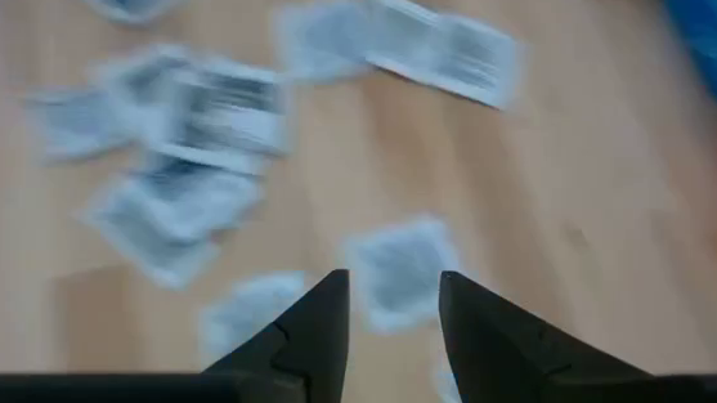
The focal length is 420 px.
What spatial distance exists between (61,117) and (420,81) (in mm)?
205

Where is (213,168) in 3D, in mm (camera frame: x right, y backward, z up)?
(-78, -225, 18)

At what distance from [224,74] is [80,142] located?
3.42 inches

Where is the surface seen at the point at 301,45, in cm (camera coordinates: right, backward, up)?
(-3.4, -25.5, 9.4)

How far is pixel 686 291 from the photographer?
0.235 m

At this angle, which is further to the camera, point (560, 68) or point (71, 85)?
point (560, 68)

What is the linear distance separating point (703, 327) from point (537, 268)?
9.8cm

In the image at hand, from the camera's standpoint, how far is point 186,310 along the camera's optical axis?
21.0 centimetres

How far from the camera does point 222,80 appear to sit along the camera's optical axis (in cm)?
23.2

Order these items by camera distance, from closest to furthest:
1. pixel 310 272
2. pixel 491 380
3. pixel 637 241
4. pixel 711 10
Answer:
pixel 491 380, pixel 310 272, pixel 637 241, pixel 711 10

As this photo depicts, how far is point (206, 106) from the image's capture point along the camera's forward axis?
0.740 ft

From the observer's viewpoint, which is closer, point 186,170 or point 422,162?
point 186,170

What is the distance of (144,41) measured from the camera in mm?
249

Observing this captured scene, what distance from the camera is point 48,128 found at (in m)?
0.229

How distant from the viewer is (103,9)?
0.829 ft

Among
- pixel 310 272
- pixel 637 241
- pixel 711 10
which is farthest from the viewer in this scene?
pixel 711 10

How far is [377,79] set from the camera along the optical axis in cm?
25.5

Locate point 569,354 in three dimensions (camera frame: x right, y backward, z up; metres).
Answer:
(0.032, -0.063, -0.023)

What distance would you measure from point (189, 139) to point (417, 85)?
13.5cm

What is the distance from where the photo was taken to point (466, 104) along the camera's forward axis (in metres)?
0.256

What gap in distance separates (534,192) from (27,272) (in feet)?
0.903

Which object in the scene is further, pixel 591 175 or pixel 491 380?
pixel 591 175

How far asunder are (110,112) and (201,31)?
0.236 feet
